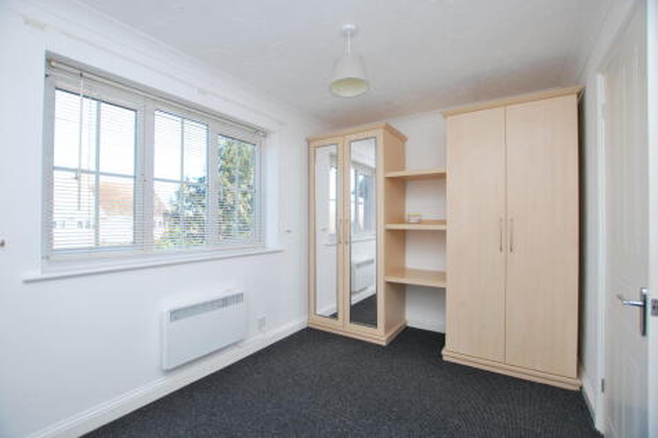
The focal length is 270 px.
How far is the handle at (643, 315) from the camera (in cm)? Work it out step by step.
Endpoints: (617, 294), (645, 335)
Real size ≈ 17.4 cm
Size in pixels = √((645 − 617)² + (335 − 294)²) = 50 px
Depth = focal length × real size ÷ size in pixels = 270 × 17.4 ÷ 50 = 94.0 cm
